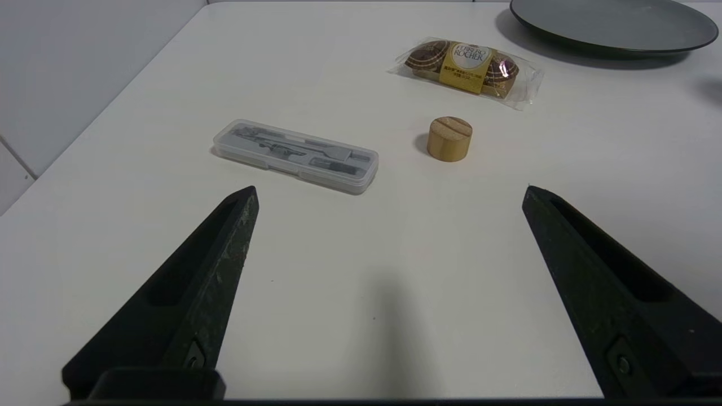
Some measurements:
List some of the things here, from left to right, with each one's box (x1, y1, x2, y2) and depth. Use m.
- clear plastic case: [213, 120, 378, 194]; 0.254 m
- chocolate candy package: [389, 37, 543, 110]; 0.337 m
- wooden cylinder: [427, 117, 472, 162]; 0.266 m
- dark gray plate: [510, 0, 719, 55]; 0.444 m

